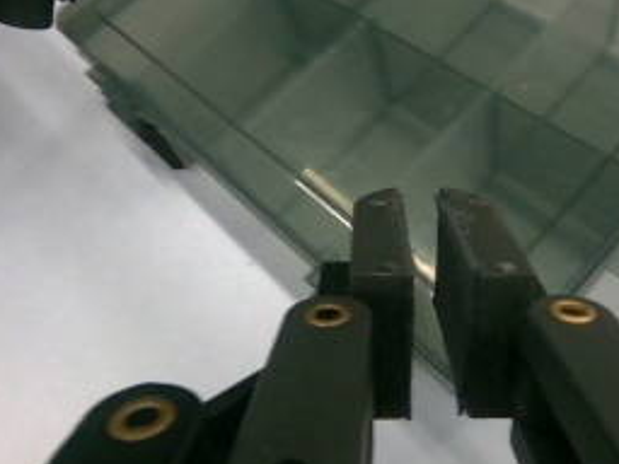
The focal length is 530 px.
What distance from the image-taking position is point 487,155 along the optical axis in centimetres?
15.7

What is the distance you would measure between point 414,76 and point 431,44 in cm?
3.6

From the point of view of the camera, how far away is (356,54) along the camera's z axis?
0.17m

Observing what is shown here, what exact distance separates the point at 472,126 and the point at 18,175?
0.20 metres

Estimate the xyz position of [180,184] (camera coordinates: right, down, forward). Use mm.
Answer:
(-49, -18, 212)

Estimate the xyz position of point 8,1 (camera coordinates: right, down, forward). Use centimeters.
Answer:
(-8.4, -6.5, 16.3)

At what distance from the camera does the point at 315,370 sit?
62mm

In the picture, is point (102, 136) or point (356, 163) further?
point (102, 136)

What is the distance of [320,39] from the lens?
20.2 cm

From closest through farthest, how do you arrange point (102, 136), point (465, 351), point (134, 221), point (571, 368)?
point (571, 368)
point (465, 351)
point (134, 221)
point (102, 136)

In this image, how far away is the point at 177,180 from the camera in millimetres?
213

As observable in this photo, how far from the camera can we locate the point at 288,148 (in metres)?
0.17

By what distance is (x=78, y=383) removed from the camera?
187 mm

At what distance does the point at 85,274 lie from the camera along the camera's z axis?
207mm

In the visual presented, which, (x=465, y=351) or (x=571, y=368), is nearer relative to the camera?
(x=571, y=368)

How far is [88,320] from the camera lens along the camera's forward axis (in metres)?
0.20

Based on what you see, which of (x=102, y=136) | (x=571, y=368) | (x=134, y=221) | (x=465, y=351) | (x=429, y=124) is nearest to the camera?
(x=571, y=368)

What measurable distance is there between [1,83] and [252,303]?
18.9cm

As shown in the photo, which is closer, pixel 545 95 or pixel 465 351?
pixel 465 351

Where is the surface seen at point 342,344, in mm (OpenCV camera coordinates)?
(4, 14, 66)

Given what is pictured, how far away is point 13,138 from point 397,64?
0.600 feet

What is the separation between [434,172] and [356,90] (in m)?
0.05

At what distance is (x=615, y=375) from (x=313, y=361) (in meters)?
0.04
